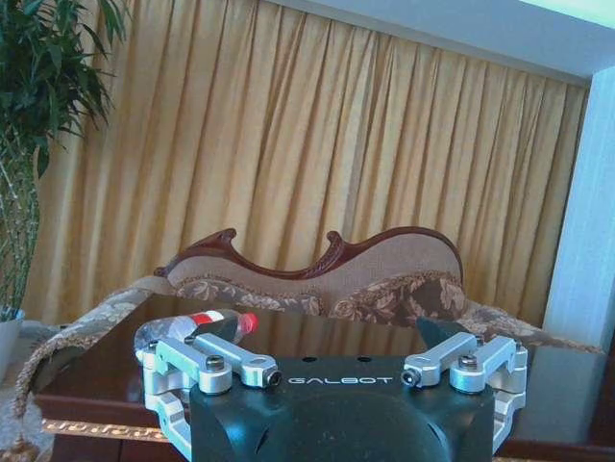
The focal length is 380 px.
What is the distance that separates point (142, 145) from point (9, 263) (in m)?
0.98

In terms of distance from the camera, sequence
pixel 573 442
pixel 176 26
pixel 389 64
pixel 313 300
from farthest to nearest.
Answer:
pixel 389 64
pixel 176 26
pixel 313 300
pixel 573 442

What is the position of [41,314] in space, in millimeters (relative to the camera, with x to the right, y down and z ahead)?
(-1658, 483, 2321)

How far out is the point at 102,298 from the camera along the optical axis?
2.36 metres

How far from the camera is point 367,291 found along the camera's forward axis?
6.215ft

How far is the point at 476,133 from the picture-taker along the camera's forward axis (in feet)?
9.02

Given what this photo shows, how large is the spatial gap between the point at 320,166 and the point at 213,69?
3.011ft

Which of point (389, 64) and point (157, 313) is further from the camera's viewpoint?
point (389, 64)

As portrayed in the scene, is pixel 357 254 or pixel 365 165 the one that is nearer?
pixel 357 254

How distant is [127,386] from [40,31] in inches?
71.51

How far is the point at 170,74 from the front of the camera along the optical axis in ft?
7.75

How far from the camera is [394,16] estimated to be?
226.5cm

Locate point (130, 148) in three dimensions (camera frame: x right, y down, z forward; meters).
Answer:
(-1.121, -0.547, 2.353)

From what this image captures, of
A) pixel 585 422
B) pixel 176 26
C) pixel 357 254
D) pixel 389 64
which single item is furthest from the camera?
pixel 389 64

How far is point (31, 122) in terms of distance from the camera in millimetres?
1641

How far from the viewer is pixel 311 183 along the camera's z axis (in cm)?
256.2

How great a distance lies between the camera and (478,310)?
191.7cm

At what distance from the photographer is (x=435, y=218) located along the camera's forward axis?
9.066 ft

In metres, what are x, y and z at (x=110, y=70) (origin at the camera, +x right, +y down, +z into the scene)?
(-1.221, -1.012, 2.295)

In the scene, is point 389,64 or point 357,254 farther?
point 389,64

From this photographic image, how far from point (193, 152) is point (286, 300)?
47.49 inches

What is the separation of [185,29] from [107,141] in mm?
855

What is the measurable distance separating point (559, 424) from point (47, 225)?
104.17 inches
